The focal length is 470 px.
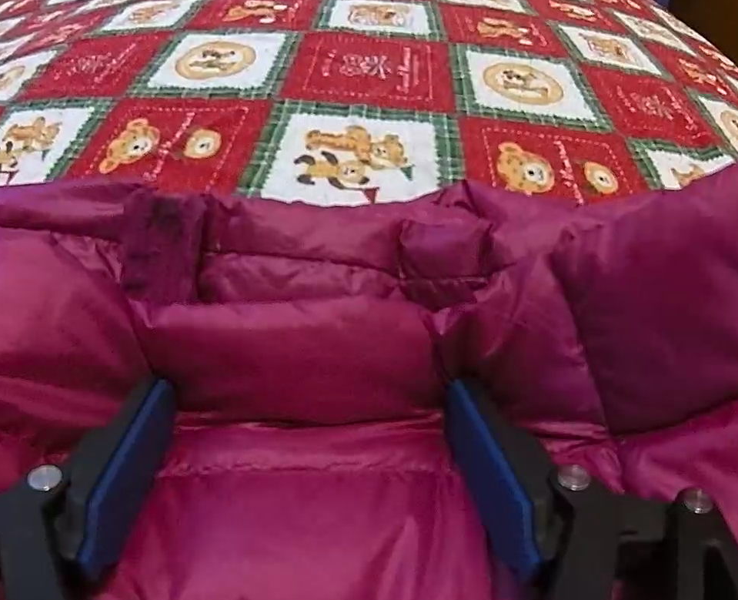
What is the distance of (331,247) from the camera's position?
0.383 ft

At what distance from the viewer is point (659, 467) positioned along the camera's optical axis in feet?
0.31

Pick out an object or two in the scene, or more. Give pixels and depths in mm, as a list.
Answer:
- red patchwork quilt (372, 68): 255 mm

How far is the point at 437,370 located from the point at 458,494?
0.101ft

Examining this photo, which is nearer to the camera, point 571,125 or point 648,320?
point 648,320

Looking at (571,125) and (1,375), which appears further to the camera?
(571,125)

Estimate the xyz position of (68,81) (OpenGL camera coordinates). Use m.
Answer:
(-0.199, 0.147, -0.246)

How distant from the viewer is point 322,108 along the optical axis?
22.8 centimetres

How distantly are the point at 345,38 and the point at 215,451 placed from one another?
10.94 inches

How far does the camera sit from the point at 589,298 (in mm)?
101

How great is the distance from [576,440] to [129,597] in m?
0.10

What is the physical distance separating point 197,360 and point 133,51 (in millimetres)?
278

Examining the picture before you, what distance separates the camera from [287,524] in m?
0.09

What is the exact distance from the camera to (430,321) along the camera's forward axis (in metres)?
0.11

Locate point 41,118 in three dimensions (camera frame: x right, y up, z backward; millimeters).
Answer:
(-198, 109, -221)

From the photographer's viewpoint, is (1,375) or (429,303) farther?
(429,303)

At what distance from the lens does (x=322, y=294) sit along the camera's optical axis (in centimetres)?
11.3

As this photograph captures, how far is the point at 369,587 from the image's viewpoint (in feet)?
0.25
